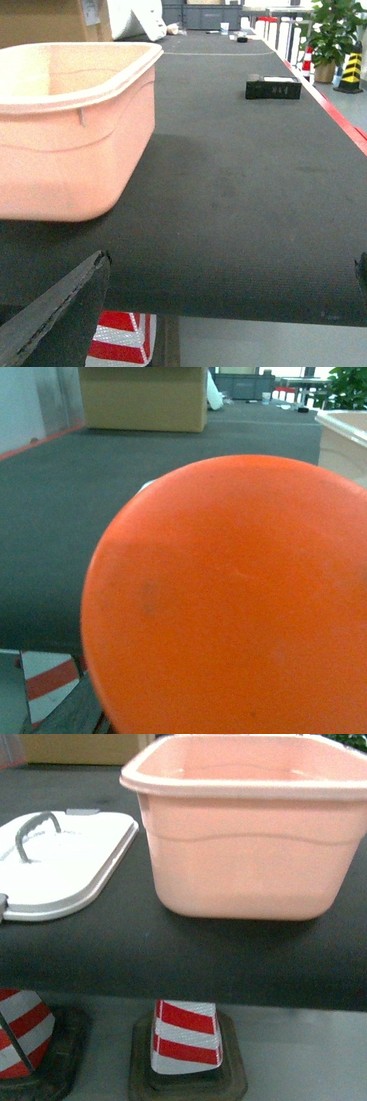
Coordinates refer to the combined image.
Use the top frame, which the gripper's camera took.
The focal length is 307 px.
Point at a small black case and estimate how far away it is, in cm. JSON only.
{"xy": [273, 88], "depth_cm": 78.3}
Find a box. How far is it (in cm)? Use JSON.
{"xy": [46, 130], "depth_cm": 25.2}
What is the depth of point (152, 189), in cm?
40.0
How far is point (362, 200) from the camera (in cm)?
38.1
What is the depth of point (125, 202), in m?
0.376
